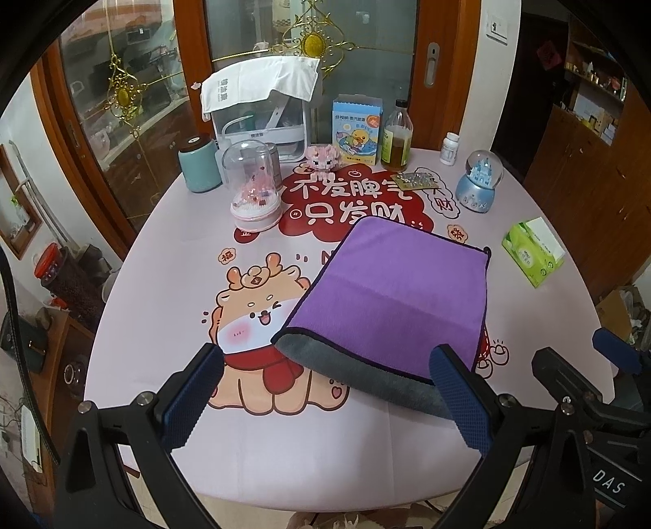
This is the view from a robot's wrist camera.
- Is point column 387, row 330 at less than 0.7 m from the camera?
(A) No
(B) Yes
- B
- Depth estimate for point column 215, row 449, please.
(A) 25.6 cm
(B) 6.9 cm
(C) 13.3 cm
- A
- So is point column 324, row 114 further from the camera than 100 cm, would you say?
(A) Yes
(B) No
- B
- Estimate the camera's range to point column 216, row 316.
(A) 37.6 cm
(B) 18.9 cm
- A
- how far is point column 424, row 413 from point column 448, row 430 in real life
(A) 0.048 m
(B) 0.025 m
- A
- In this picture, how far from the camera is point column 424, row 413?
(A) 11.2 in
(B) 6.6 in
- A
